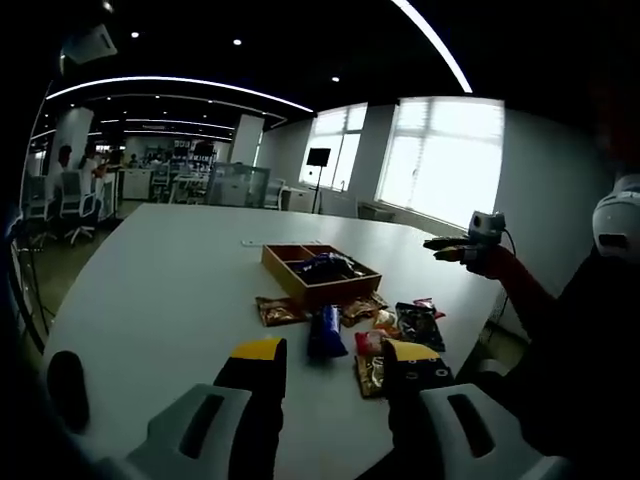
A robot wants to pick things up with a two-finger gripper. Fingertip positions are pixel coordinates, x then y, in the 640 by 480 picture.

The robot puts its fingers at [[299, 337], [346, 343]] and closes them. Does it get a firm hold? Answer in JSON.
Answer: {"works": true}

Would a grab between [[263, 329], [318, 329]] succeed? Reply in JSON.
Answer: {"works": false, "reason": "finger_hits_object"}

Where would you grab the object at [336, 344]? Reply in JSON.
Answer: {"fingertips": [[300, 335], [344, 338]]}

